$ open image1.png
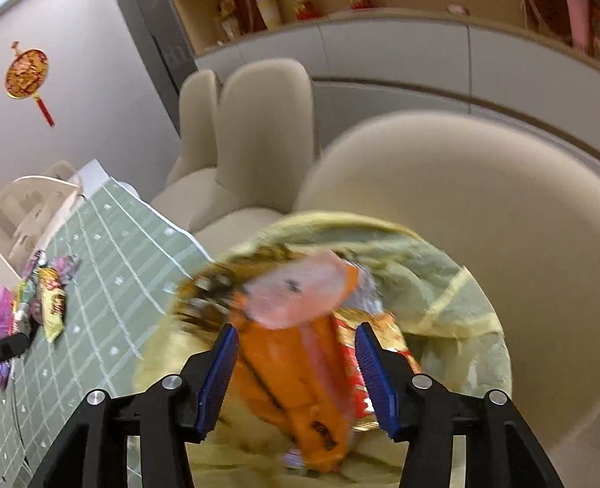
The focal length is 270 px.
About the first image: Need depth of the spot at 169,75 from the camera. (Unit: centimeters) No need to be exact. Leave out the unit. 135
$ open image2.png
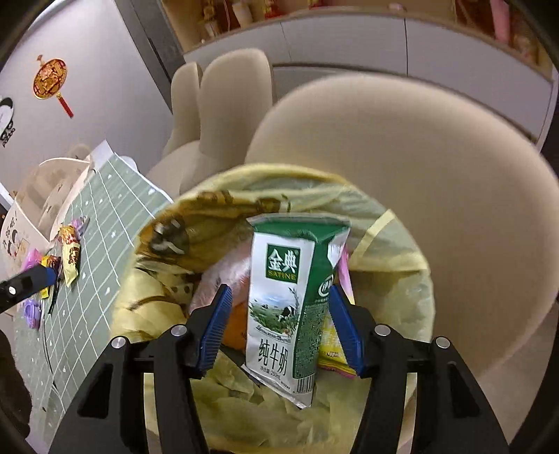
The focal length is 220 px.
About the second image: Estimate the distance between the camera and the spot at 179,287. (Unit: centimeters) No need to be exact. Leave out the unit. 16
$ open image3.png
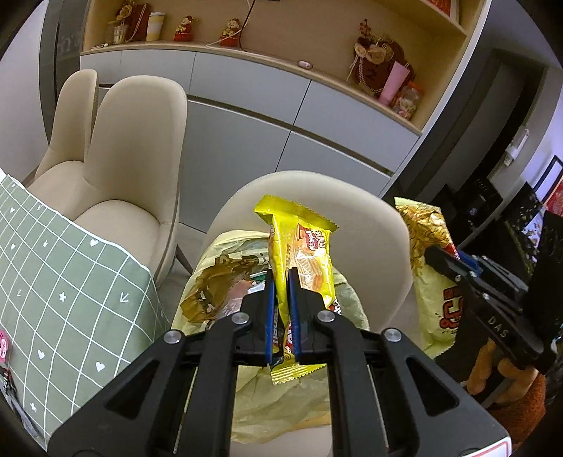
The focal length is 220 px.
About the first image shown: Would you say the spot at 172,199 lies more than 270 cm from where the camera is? No.
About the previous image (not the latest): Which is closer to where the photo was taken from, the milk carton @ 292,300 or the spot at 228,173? milk carton @ 292,300
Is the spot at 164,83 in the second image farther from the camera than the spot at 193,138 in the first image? Yes.
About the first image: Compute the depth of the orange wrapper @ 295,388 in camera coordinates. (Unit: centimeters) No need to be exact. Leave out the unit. 14
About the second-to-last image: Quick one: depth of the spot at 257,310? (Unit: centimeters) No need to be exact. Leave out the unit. 15
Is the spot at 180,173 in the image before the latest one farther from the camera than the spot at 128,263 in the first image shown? Yes.
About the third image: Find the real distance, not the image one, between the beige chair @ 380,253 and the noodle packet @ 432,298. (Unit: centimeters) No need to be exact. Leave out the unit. 19
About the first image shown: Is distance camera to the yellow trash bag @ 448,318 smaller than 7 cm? No.
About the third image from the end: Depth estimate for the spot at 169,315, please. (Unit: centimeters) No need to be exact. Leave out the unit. 16
